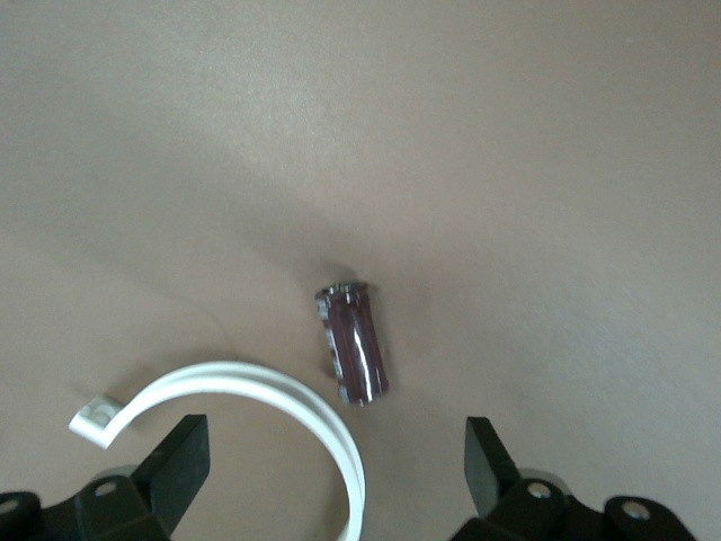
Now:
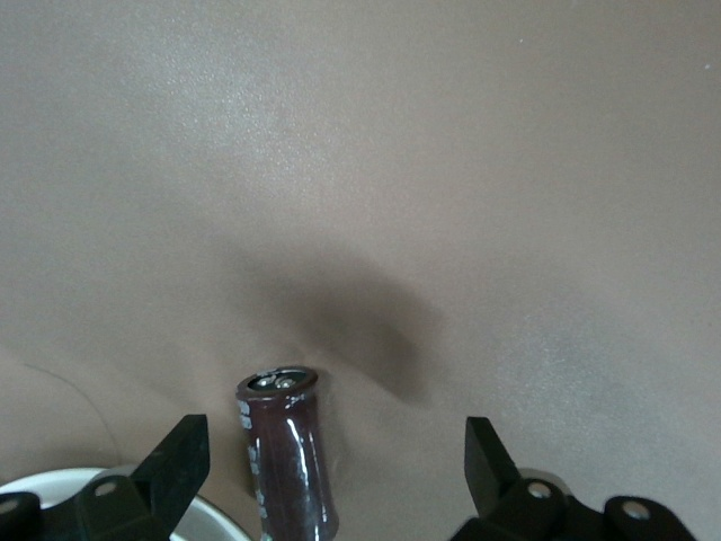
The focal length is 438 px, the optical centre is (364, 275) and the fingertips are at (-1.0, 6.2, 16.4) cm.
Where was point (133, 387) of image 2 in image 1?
[241, 303]
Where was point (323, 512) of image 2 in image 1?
[377, 374]
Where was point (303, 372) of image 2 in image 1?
[357, 282]
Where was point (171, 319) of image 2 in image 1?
[263, 256]
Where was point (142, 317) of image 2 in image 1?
[243, 256]
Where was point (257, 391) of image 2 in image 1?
[329, 293]
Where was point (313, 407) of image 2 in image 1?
[366, 304]
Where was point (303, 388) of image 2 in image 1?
[358, 290]
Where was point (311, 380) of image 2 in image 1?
[363, 286]
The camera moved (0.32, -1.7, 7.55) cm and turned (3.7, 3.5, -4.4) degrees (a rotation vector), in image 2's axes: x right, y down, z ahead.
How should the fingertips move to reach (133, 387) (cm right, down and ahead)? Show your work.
Match in image 1: (241, 303)
Lens distortion: small
Corrected for the turn = (241, 303) rotated by (-3.7, -3.5, 4.4) degrees = (208, 322)
Parallax in x = 208 - 133 = 75 px
Pixels from centre = 208 - 364 = -156 px
Depth = (focal length * move right - pixels from centre * move ahead) / parallax = (438 * 0.32 - (-156) * 7.55) / 75 = (140.16 - (-1177.8)) / 75 = 1317.96 / 75 = 17.6 cm
Right of the camera = (x - centre x) * depth / focal length = (133 - 364) * 17.6 / 438 = -9.3 cm
Down from the camera = (y - centre y) * depth / focal length = (387 - 275) * 17.6 / 438 = 4.5 cm
From the fingertips = (right, down, depth) - fingertips = (-9.3, 4.5, 17.6) - (-1.0, 6.2, 16.4) = (-8.3, -1.7, 1.2) cm
Would closing now pinch that exact spot? no
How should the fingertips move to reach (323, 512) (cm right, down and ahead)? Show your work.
Match in image 1: (377, 374)
Lens distortion: small
Corrected for the turn = (377, 374) rotated by (-3.7, -3.5, 4.4) degrees = (341, 404)
Parallax in y = 404 - 512 = -108 px
Pixels from centre = 404 - 275 = 129 px
Depth = (focal length * move down - pixels from centre * move ahead) / parallax = (438 * (-1.7) - 129 * 7.55) / (-108) = (-744.6 - 973.95) / (-108) = -1718.55 / (-108) = 15.9 cm
Right of the camera = (x - centre x) * depth / focal length = (323 - 364) * 15.9 / 438 = -1.5 cm
Down from the camera = (y - centre y) * depth / focal length = (512 - 275) * 15.9 / 438 = 8.6 cm
From the fingertips = (right, down, depth) - fingertips = (-1.5, 8.6, 15.9) - (-1.0, 6.2, 16.4) = (-0.5, 2.4, -0.5) cm
Would closing now pinch that exact spot? no
